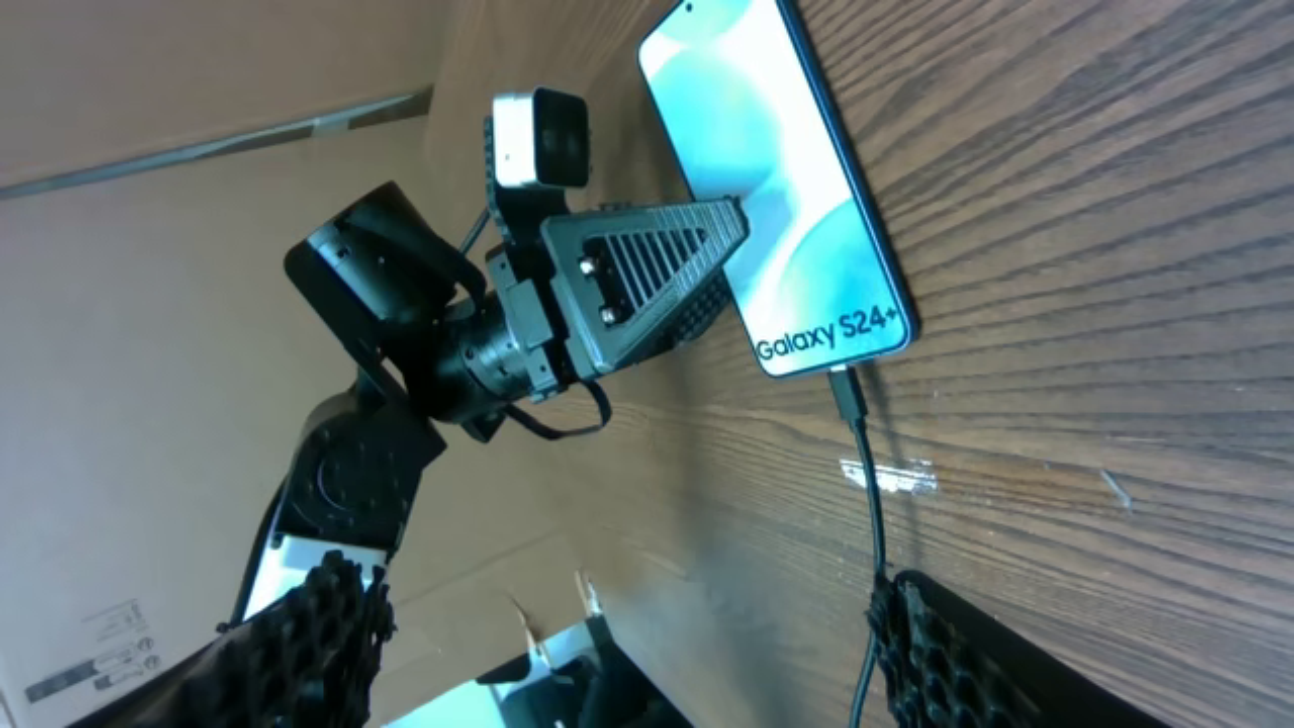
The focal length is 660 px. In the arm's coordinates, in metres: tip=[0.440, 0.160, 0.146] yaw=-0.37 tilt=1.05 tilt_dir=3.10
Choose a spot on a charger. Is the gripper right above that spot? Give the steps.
Charger: pixel (850, 397)
Going straight down, the gripper lands at: (1198, 287)
Gap right in the image ≈ -0.081 m
Gap up in the image ≈ -0.100 m
Image right, in the arm's axes = (cos(yaw), sin(yaw)) = (cos(-0.37), sin(-0.37)) = (0.932, -0.362)
Image up, in the arm's axes = (-sin(yaw), cos(yaw)) = (0.362, 0.932)
Move = gap right × image right + gap up × image up = -0.081 × (0.932, -0.362) + (-0.100) × (0.362, 0.932) = (-0.112, -0.064) m
Goal = tip + move = (0.440, 0.160) + (-0.112, -0.064) = (0.328, 0.096) m
Distance to move = √((-0.112)² + (-0.064)²) = 0.129 m
Lined up (within 0.02 m)? 0.129 ≥ 0.02, so no
